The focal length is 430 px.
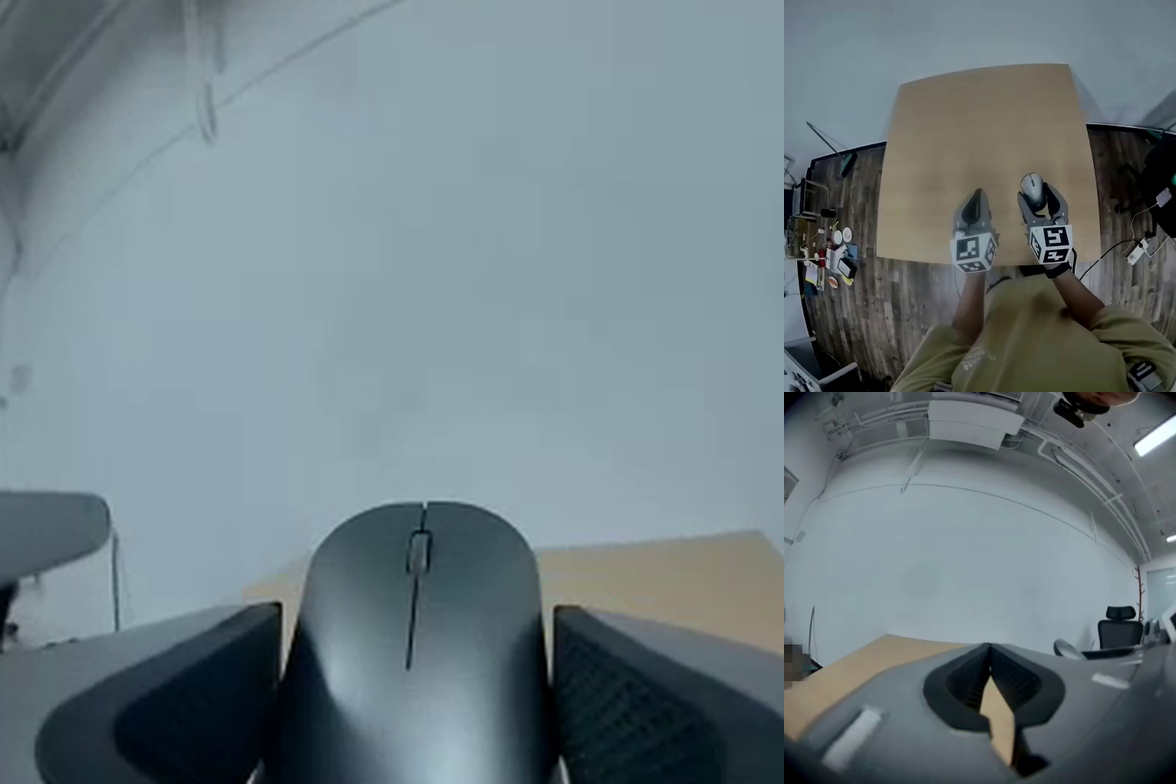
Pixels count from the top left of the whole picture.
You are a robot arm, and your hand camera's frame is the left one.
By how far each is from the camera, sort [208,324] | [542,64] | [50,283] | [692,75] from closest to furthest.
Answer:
[692,75]
[542,64]
[208,324]
[50,283]

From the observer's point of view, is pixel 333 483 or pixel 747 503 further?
pixel 333 483

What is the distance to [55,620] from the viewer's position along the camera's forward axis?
1.881 meters

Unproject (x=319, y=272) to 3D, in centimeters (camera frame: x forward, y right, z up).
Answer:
(104.4, -18.1, 29.2)

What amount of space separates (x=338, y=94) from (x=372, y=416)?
0.832 metres

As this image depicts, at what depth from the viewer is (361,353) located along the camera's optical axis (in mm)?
996

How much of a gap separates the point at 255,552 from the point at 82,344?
117.6 centimetres

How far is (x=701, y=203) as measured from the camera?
0.658 meters

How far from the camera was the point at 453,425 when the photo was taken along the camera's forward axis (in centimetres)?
90.2

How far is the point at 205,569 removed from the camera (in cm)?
130.4

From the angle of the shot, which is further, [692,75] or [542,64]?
[542,64]

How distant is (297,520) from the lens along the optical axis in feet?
3.643

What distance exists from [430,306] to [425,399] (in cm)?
19.7

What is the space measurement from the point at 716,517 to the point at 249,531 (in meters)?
1.152

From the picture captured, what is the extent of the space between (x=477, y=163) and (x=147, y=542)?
1.602m

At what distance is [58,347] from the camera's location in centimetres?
171.6

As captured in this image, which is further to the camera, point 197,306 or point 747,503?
point 197,306

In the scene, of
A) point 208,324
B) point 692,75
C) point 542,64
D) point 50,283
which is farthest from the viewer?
point 50,283

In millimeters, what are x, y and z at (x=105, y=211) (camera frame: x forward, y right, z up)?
(1514, -1148, 719)

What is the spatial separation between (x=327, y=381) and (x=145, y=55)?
1668 millimetres

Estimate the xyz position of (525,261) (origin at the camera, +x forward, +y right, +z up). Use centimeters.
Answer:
(81.7, 26.2, 26.0)

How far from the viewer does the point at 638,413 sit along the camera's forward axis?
2.406ft

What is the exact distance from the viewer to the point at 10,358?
189.4cm
